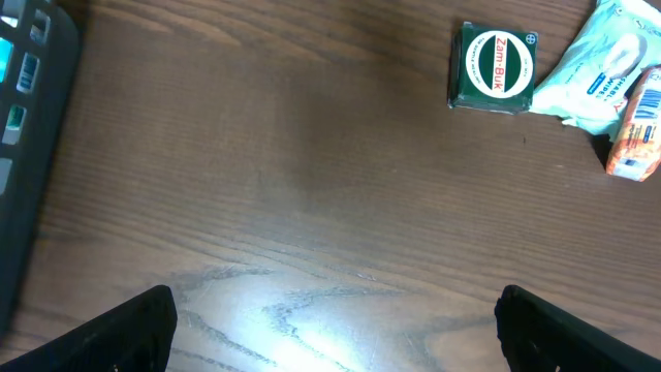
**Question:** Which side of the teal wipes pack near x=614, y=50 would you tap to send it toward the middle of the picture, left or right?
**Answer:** right

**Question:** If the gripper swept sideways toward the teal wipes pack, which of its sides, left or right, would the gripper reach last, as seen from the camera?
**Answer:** right

